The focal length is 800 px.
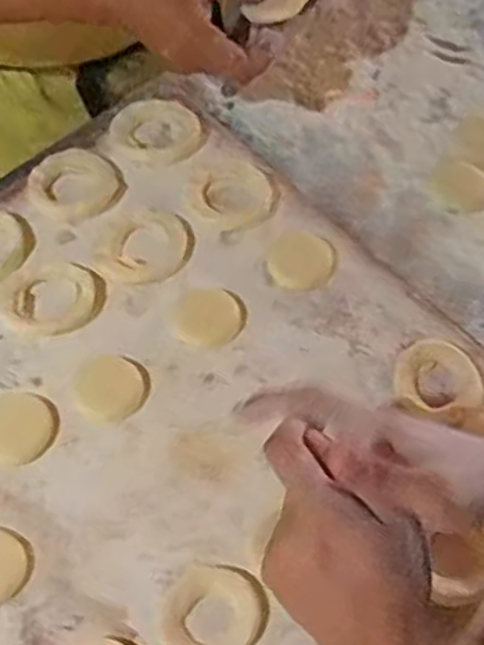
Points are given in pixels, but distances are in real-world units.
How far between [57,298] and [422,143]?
34.6cm

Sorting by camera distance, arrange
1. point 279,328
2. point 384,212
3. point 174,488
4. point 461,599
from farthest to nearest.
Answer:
point 384,212
point 279,328
point 174,488
point 461,599

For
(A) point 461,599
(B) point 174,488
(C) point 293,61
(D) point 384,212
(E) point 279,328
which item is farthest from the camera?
(C) point 293,61

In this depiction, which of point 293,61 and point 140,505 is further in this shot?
point 293,61

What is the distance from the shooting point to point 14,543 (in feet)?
1.752

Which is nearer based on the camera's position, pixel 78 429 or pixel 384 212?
pixel 78 429

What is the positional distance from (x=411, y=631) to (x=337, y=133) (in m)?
0.471

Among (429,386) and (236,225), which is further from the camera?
(236,225)

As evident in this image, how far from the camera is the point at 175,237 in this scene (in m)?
0.654

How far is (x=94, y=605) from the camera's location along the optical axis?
20.21 inches

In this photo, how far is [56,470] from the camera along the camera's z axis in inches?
22.08

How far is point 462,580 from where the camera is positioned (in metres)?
0.508

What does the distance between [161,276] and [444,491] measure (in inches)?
12.54

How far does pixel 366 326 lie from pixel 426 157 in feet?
0.607

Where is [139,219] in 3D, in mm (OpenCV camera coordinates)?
(-83, -81, 661)

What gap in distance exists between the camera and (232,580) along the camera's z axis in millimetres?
516

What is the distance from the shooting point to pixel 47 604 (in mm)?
515

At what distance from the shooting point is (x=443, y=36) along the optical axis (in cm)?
78.9

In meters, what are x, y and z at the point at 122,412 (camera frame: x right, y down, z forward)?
(-0.087, 0.067, 0.579)

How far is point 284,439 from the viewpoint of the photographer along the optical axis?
40.9cm

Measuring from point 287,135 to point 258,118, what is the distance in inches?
1.19

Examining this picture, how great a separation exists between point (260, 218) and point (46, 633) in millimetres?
359

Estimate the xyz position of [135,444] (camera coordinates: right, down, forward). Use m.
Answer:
(-0.077, 0.089, 0.568)
